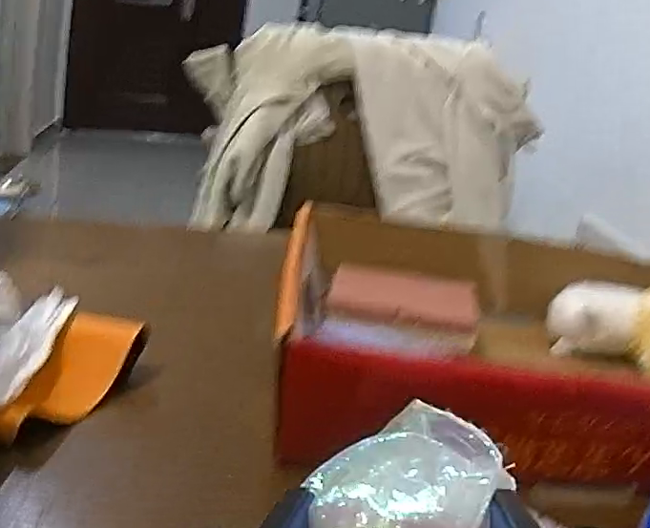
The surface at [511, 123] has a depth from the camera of 118.8 centimetres.
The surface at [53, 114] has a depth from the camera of 446.6 centimetres.
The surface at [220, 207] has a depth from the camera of 116.2 centimetres.
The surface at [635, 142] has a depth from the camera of 146.9 centimetres.
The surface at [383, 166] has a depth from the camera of 118.9 centimetres.
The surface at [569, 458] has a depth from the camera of 33.5 centimetres.
